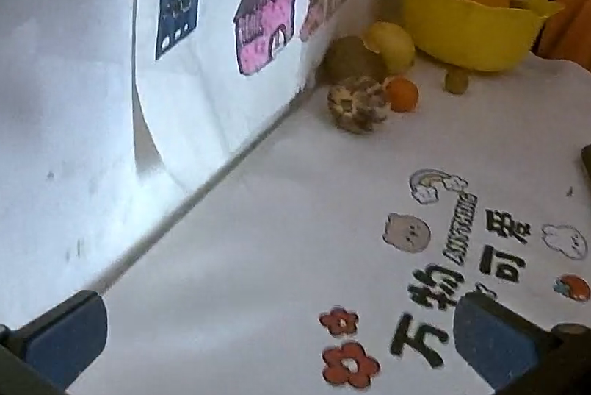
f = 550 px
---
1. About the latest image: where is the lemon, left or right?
Right
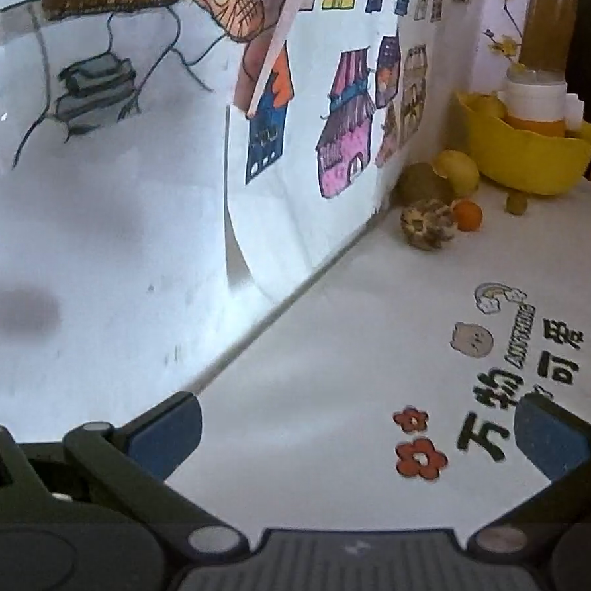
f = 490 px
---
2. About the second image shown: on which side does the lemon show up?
Right
